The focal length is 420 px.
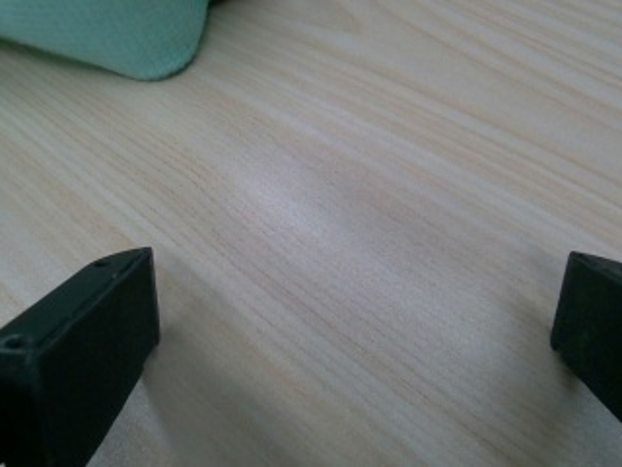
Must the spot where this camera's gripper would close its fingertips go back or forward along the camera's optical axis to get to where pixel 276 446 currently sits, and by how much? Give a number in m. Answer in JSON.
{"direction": "back", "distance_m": 0.025}

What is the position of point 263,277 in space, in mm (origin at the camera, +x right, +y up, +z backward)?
(-12, -11, -105)

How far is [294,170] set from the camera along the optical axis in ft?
0.393

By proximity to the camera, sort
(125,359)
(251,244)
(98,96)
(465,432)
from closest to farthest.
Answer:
1. (125,359)
2. (465,432)
3. (251,244)
4. (98,96)

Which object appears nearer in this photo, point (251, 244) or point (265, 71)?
point (251, 244)

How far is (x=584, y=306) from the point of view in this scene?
7.6cm

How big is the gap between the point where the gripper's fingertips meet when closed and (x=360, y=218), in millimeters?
11

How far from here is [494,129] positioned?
12.7cm

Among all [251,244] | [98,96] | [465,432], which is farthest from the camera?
[98,96]

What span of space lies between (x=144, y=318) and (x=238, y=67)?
9.5cm

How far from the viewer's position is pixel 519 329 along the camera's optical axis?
0.324ft

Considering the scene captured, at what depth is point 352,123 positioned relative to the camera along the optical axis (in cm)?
12.8

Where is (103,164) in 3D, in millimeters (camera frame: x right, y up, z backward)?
(-59, 20, -121)

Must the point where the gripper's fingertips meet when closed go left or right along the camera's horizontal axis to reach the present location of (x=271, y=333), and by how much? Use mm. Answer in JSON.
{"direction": "left", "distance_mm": 18}

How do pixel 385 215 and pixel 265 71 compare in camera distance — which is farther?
pixel 265 71

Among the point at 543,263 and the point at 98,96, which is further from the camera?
the point at 98,96

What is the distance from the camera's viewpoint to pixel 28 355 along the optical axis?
1.86 inches

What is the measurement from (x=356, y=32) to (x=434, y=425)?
12.5cm

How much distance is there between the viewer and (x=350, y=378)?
9.4 cm

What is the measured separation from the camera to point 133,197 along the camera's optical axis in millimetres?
116

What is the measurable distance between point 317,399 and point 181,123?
8.8cm

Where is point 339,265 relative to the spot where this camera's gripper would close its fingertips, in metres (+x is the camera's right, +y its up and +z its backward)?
(-0.002, -0.002, 0.006)

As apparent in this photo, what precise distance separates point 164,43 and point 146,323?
0.092 metres

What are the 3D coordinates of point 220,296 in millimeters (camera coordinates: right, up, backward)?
(-22, -15, -103)

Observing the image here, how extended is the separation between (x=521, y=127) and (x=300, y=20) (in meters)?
0.084

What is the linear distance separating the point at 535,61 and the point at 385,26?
52 mm

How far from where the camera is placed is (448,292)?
0.103 meters
